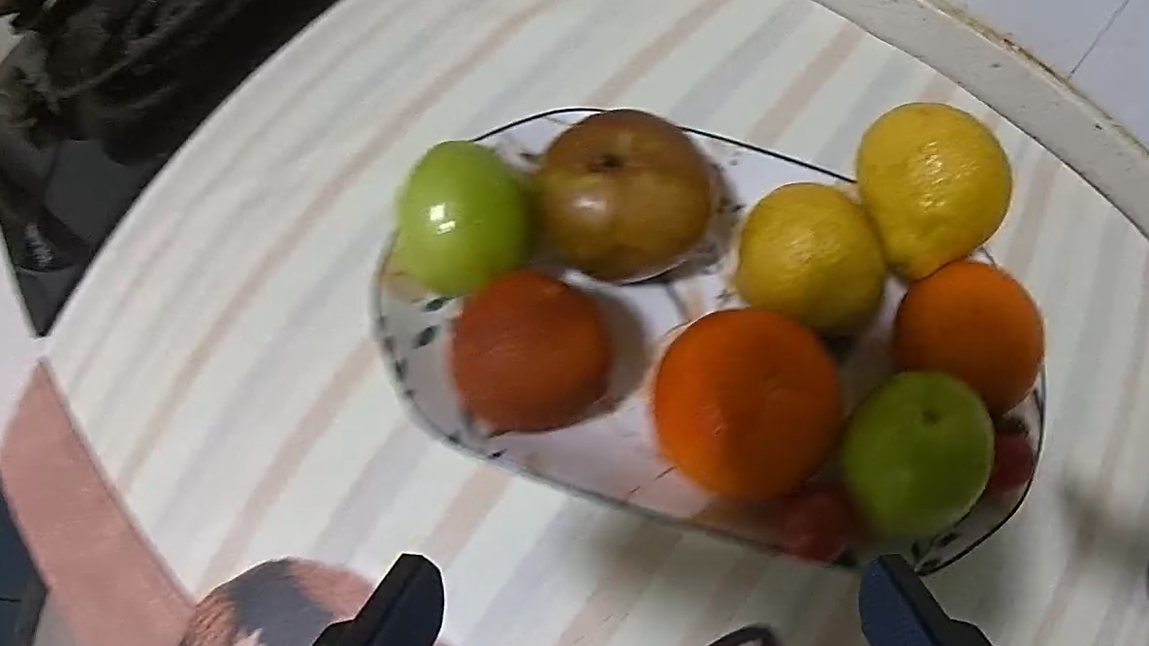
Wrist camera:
If the camera were level and pointing due north, would the yellow citrus fruit at column 932, row 172 be toward the east or west?
east

Which horizontal direction in the image must a gripper holding the yellow citrus fruit at column 932, row 172 go to deliver it to the brown fruit at column 624, row 189, right or left?
left

